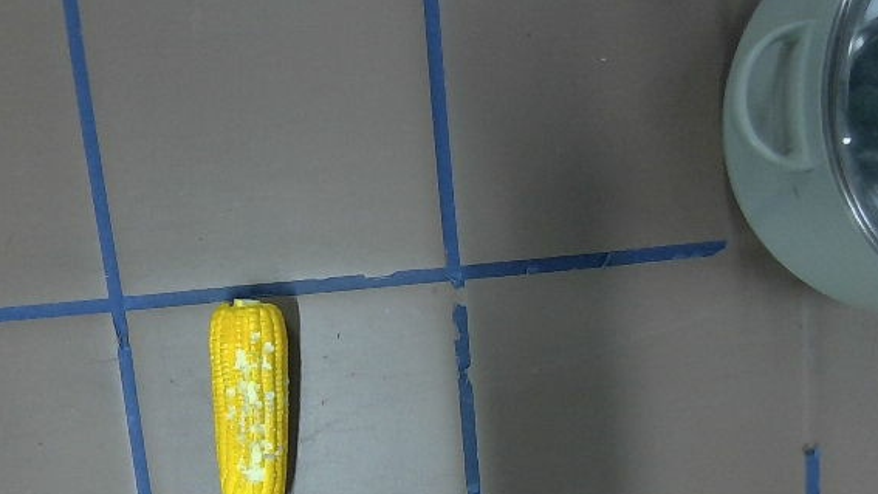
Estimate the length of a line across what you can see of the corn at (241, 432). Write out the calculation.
Actual span ≈ 4.6 cm
Opposite edges: (216, 432), (287, 432)
Apparent span = 287 - 216 = 71 px
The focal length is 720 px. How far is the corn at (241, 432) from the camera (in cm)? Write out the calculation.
Depth = focal length × actual span / apparent span = 720 × 4.6 / 71 = 46.6 cm
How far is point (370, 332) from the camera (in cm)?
50.1
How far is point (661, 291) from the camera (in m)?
0.491
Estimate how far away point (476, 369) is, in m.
0.502
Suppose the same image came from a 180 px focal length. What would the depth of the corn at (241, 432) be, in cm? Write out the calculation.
Depth = focal length × actual span / apparent span = 180 × 4.6 / 71 = 11.7 cm
